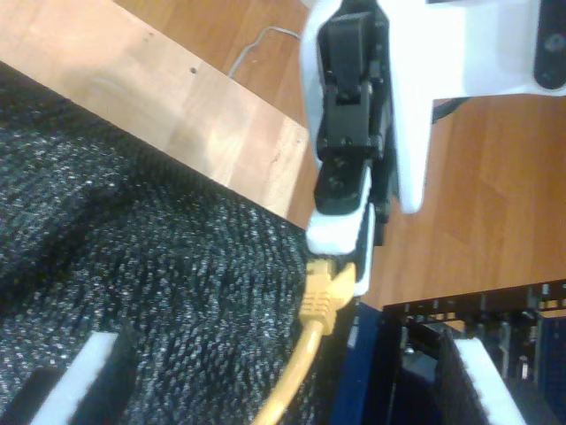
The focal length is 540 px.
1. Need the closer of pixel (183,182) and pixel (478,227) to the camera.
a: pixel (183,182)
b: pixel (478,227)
a: pixel (183,182)
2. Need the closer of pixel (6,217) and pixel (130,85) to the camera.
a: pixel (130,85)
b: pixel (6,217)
b: pixel (6,217)
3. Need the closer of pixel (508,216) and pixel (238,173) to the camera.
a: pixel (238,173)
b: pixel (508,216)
a: pixel (238,173)
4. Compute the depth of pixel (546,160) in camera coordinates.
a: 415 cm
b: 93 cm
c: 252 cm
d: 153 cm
c: 252 cm
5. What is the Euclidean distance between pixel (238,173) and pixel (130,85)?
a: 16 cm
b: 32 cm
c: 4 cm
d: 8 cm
a: 16 cm
